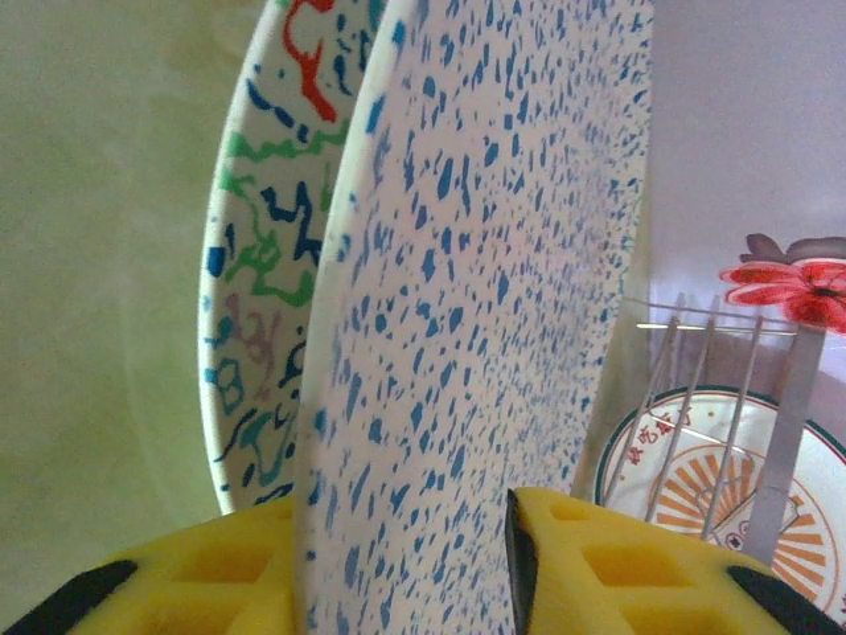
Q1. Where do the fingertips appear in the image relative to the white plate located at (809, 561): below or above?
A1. above

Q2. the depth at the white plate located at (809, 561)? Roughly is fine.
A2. 12 inches

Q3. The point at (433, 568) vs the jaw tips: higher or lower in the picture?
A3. lower

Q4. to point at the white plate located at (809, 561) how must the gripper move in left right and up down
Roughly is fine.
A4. right 9 inches, down 8 inches

